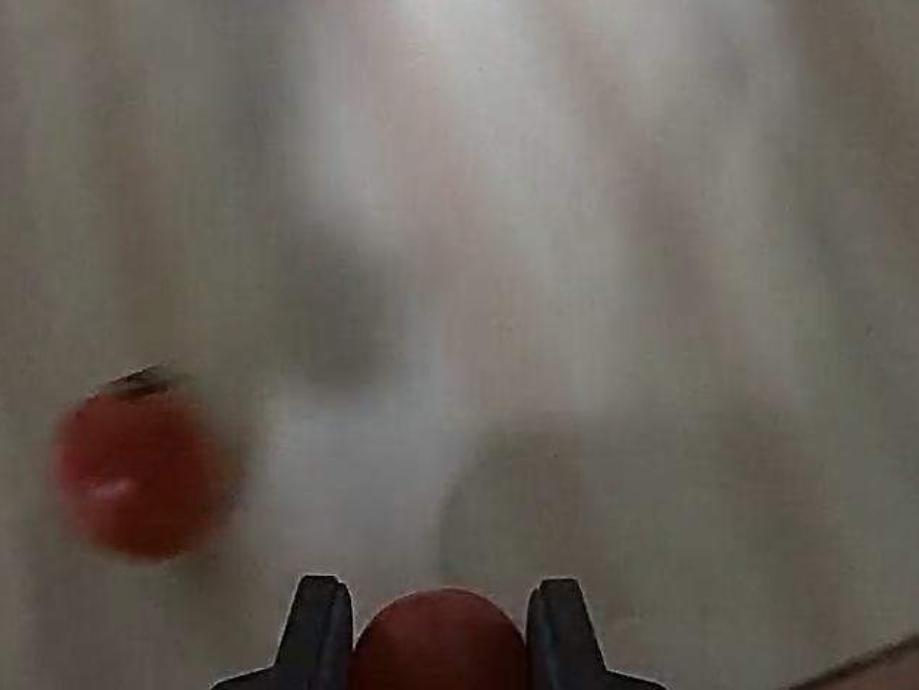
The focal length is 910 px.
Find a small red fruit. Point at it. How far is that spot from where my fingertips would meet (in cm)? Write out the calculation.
Where the fingertips would meet: pixel (444, 626), depth ≈ 12.9 cm
Small red fruit: pixel (136, 466), depth ≈ 15.5 cm
Ahead = object depth - fingertip depth = 15.5 - 12.9 = 2.6 cm
Right of the fingertips ≈ -5.5 cm
Down from the fingertips ≈ -2.0 cm
Straight-line distance = √(ahead² + right² + down²) = √(2.6² + (-5.5)² + (-2.0)²) = 6.4 cm
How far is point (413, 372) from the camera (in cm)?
16.7
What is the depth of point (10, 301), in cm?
19.9
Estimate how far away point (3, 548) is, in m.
0.19
